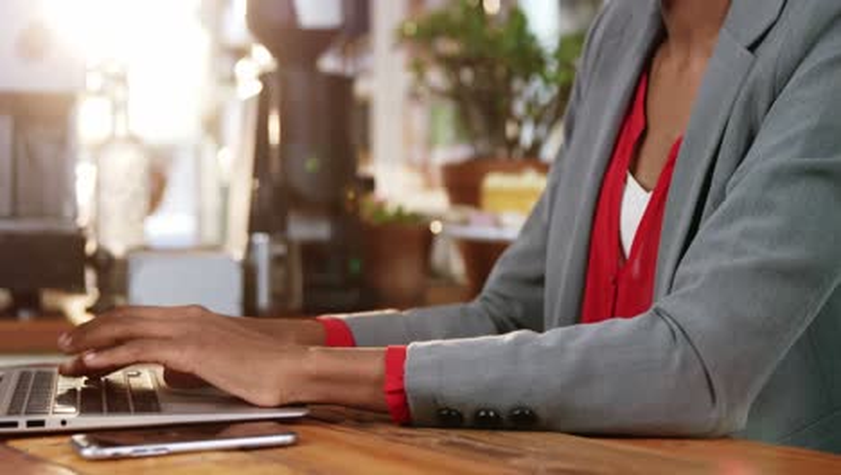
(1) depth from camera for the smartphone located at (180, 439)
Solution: Depth: 1.57 m.
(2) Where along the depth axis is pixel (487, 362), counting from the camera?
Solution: That's 1.69 m.
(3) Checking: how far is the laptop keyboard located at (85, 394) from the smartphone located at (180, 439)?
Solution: Somewhere around 0.17 m.
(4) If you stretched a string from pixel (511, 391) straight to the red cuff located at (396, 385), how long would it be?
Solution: Close to 0.09 m.
